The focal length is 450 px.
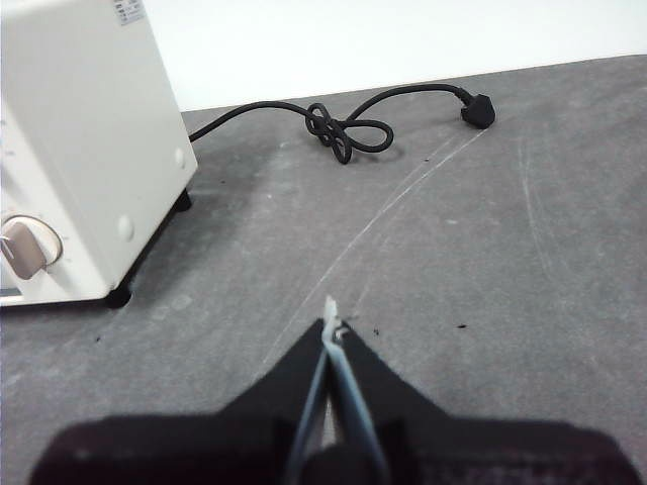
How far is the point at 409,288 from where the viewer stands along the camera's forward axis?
0.317 metres

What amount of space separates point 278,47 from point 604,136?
1.501 feet

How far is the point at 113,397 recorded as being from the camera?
27.4cm

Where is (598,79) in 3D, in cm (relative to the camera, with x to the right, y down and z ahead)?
(34.7, -21.0, 59.4)

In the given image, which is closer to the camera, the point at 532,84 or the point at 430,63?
the point at 532,84

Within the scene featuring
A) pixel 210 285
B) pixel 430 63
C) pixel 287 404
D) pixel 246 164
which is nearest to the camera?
pixel 287 404

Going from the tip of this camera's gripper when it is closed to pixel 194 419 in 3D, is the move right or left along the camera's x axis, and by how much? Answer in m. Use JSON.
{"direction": "left", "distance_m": 0.017}

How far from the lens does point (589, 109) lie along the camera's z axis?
20.59 inches

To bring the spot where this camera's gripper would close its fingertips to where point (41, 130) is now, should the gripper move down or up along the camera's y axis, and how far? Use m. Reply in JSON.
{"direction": "up", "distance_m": 0.088}

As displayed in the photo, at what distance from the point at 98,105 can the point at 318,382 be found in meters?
0.288

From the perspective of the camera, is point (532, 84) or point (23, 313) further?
point (532, 84)

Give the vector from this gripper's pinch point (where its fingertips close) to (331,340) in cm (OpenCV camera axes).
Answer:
(0.0, -0.2, -2.2)

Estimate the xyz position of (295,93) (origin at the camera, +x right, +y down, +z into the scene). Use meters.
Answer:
(-0.057, -0.236, 0.728)

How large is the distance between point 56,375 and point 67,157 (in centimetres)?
14.1

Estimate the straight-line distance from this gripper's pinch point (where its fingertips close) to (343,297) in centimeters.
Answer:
18.6

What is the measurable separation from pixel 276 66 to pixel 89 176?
47.1 centimetres

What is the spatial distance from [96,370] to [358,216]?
232 millimetres

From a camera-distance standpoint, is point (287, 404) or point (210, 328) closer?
point (287, 404)

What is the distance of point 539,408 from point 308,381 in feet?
0.607

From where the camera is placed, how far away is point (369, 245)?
367 mm

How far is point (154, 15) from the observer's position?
0.664 metres

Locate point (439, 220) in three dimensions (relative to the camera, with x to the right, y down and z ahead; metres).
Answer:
(0.090, -0.017, 0.381)

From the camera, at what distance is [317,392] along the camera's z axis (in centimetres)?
10.1

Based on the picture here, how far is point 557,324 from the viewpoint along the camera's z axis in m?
0.271

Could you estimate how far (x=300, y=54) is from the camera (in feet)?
2.261

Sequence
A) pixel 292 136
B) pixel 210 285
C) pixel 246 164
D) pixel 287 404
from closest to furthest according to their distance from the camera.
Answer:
1. pixel 287 404
2. pixel 210 285
3. pixel 246 164
4. pixel 292 136

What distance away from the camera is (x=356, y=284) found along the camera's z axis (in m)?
0.329
